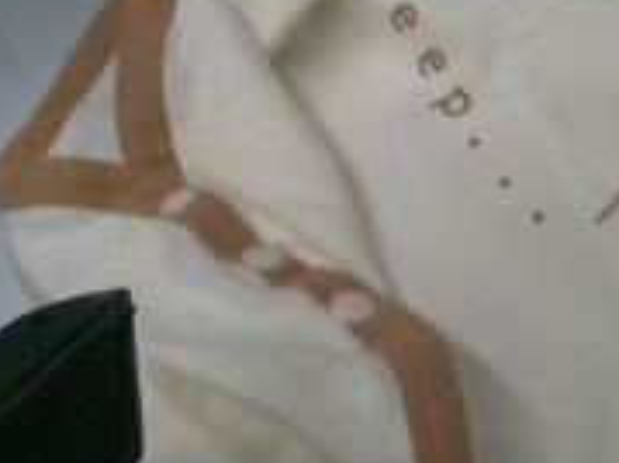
Question: What's the range from the camera to the surface at (x=143, y=350)?
Answer: 174 mm

Question: Depth estimate for the surface at (x=32, y=281), please.
Answer: 192 mm

Question: Which is closer to the camera if you compare the surface at (x=15, y=405) and the surface at (x=240, y=84)?
Answer: the surface at (x=15, y=405)

Question: Let me know the depth of the surface at (x=534, y=385).
Answer: 148 mm

Question: i need the depth for the surface at (x=416, y=281)
Answer: 169 mm

Question: What is the depth value of the surface at (x=337, y=302)?
Answer: 151 mm

Question: Straight-line distance, the surface at (x=15, y=405) to the surface at (x=416, y=281)?
Answer: 111 mm

